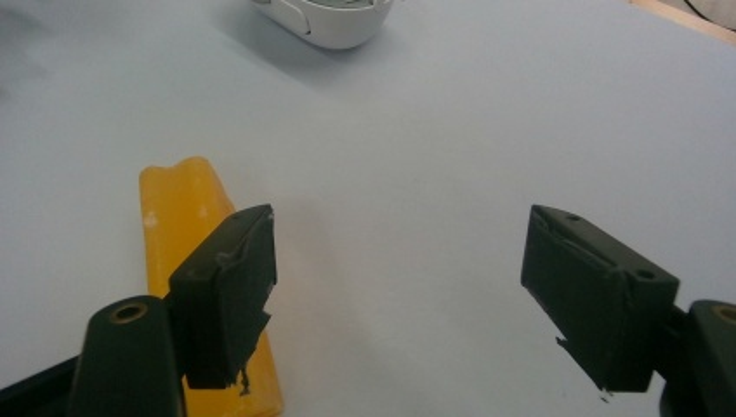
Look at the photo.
**distance from camera to the point at x=570, y=112? Use a full sentence.**
From the lens, the point at x=570, y=112 is about 270 mm away.

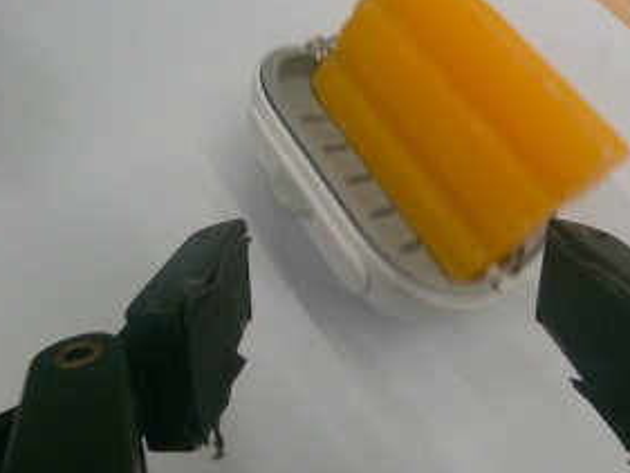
**distance from camera to the point at x=395, y=214? Use a full sentence.**
From the lens, the point at x=395, y=214 is about 184 mm away.

